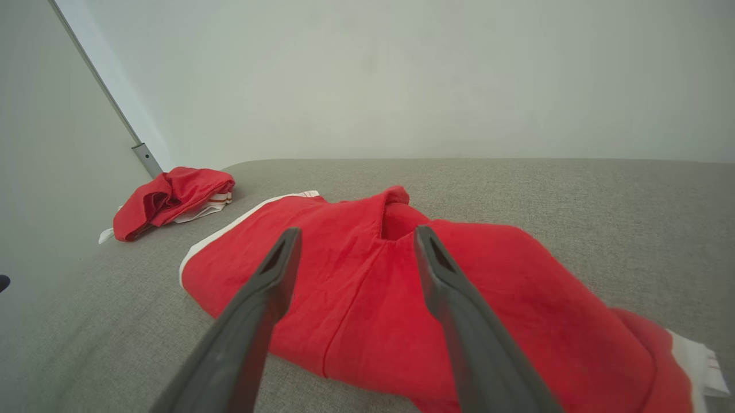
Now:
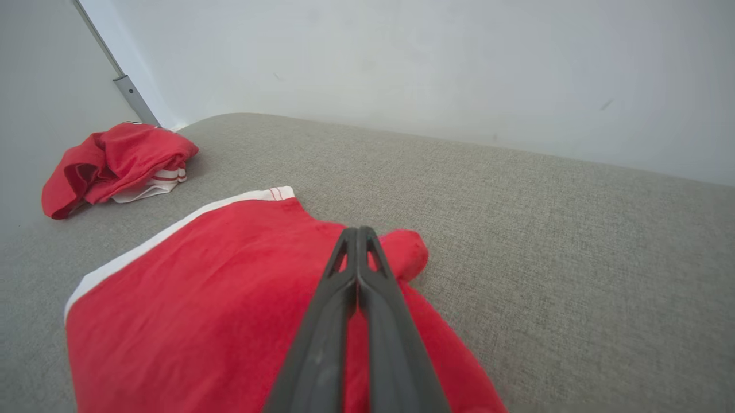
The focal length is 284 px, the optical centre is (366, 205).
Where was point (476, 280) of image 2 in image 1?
[443, 219]
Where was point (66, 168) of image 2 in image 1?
[145, 197]
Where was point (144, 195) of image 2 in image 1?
[202, 214]
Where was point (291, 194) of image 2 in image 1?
[317, 193]
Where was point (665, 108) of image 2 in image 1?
[569, 117]
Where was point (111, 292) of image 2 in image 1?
[217, 248]
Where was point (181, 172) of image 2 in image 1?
[229, 195]
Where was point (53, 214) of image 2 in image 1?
[125, 237]
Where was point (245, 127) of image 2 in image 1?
[264, 167]
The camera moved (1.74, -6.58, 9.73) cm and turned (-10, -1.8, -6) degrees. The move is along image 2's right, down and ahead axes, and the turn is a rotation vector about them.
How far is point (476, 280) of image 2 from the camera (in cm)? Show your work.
In image 1: (443, 219)
Lens distortion: small
Without the rotation = (443, 219) rotated by (10, 1.8, 6) degrees = (454, 178)
Disparity in y = 178 − 280 = -102 px
Pixels from centre = 178 − 205 = -27 px
Depth = (focal length × move down − pixels from centre × move ahead) / disparity = (284 × (-6.58) − (-27) × 9.73) / (-102) = (-1868.72 − (-262.71)) / (-102) = -1606.01 / (-102) = 15.7 cm
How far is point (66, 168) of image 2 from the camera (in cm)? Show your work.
In image 1: (145, 197)
Lens distortion: too large to triangulate
Depth by eye ≈ 25.0 cm
